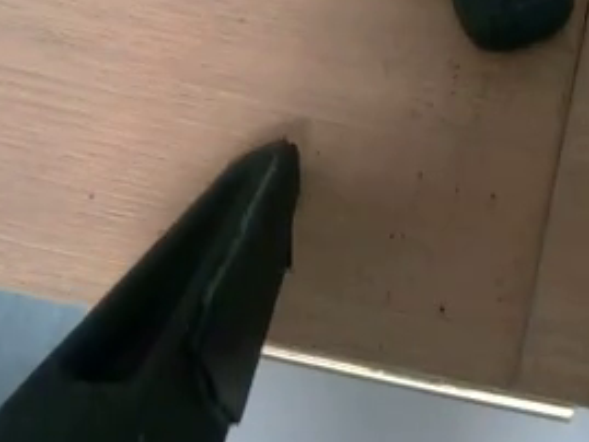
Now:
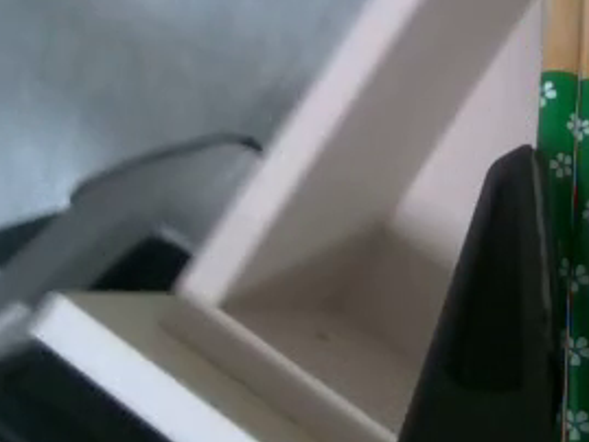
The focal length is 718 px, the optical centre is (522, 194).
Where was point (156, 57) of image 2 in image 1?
out of view
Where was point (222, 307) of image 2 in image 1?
out of view
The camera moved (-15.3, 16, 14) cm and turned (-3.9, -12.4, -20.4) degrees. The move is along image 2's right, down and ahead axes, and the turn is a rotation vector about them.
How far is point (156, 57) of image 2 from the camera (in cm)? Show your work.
Match in image 1: out of view, so can't triangulate
Depth ≈ 90.3 cm
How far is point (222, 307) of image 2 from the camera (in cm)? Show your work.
Match in image 1: out of view, so can't triangulate
Depth ≈ 28.6 cm
